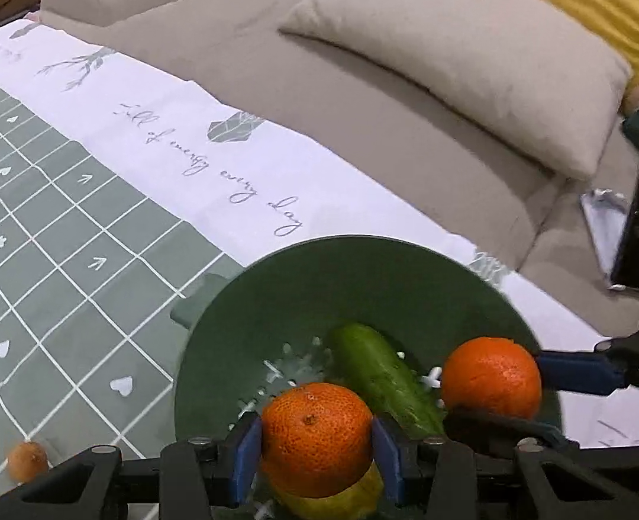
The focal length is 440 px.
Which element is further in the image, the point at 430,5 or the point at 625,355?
the point at 430,5

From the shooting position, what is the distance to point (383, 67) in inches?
21.05

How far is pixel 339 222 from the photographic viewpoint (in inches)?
14.48

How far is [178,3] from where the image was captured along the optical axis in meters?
0.653

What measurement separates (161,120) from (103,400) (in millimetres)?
298

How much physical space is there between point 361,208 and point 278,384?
177 mm

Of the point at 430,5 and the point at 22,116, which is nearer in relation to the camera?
the point at 22,116

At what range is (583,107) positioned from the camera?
16.91 inches

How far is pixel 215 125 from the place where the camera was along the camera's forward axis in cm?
43.1

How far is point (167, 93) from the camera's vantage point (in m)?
0.461

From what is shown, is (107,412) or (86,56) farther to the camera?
(86,56)

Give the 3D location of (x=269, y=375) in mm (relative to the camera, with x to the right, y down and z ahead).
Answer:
(-32, 73, 271)

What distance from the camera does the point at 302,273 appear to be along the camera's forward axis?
0.817 ft

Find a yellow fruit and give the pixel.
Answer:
(331,500)

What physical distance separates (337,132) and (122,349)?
29.8 centimetres

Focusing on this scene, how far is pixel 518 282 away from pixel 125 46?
1.935 feet

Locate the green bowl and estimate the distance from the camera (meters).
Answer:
[225, 337], 0.225 meters

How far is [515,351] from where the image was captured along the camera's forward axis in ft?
0.542

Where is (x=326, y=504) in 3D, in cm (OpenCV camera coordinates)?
(0.3, 11.2, 18.2)

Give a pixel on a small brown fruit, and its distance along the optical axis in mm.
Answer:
(28, 459), 196 mm

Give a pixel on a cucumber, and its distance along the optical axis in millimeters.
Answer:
[381,376], 243 millimeters
